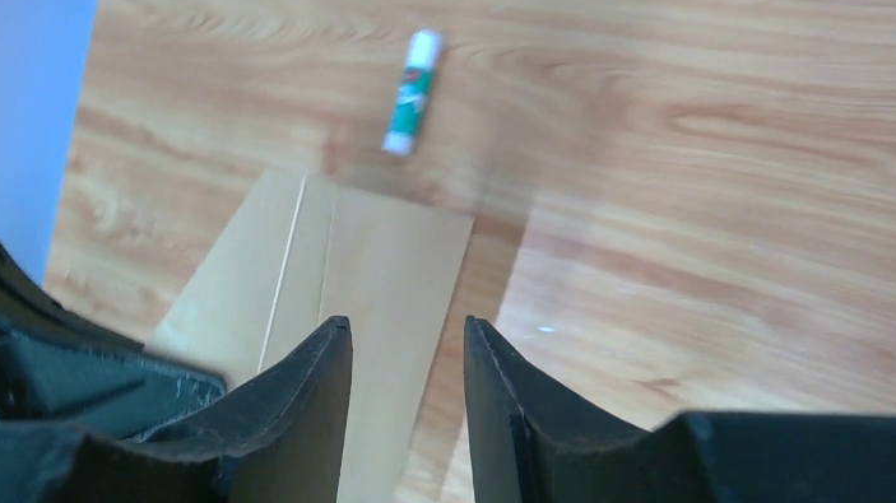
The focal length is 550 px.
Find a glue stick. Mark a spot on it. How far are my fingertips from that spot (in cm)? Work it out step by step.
Where the fingertips would meet: at (384, 333), depth ≈ 14.9 cm
Glue stick: at (425, 47), depth ≈ 37.8 cm
Forward = object depth − fingertip depth = 37.8 − 14.9 = 22.9 cm
Right of the fingertips ≈ 1.9 cm
Down from the fingertips ≈ -17.0 cm
Straight-line distance = √(forward² + right² + down²) = √(22.9² + 1.9² + (-17.0)²) = 28.6 cm
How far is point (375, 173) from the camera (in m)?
0.413
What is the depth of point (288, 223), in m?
0.238
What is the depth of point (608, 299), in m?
0.342
